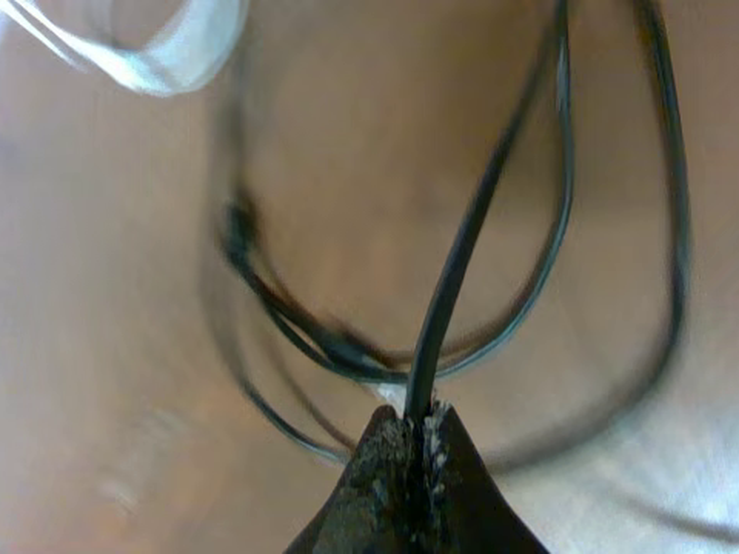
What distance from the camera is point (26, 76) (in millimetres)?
325

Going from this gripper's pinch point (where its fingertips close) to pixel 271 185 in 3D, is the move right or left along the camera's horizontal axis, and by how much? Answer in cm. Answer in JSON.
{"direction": "left", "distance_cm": 5.2}

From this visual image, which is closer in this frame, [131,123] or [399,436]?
[399,436]

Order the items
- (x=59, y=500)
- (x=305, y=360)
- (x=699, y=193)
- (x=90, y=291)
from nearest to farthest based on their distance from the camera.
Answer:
(x=699, y=193), (x=305, y=360), (x=90, y=291), (x=59, y=500)

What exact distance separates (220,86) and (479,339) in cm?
17.5

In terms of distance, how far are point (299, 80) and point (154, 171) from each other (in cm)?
10.1

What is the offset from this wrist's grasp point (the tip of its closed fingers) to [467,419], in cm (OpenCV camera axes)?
(3.2, 2.2, 10.2)

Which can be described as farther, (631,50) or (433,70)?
(433,70)

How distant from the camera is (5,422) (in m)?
0.356

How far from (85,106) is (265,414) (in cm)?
20.8

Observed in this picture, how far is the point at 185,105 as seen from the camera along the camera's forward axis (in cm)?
26.2

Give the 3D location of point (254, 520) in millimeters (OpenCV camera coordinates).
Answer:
(-57, 122, 253)

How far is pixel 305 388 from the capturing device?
0.234m

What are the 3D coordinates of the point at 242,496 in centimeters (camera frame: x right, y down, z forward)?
(-6.3, 11.1, 25.6)

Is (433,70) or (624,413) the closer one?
(624,413)

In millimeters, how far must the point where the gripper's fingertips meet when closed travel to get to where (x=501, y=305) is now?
106

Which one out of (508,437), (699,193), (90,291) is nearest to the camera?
(699,193)

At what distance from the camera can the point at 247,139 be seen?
0.799 feet

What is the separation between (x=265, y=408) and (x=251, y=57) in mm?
168

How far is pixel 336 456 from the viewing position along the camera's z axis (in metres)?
0.228

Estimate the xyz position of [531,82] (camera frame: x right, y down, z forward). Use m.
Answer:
(0.060, -0.071, 0.178)

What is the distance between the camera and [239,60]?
0.243m

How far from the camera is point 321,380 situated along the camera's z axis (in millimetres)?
230

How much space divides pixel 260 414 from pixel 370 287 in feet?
0.290

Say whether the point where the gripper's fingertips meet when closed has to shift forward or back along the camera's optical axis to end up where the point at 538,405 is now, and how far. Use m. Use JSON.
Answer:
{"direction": "forward", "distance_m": 0.089}

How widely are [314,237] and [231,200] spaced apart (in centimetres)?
5.2

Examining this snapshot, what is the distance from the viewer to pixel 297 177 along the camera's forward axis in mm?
230
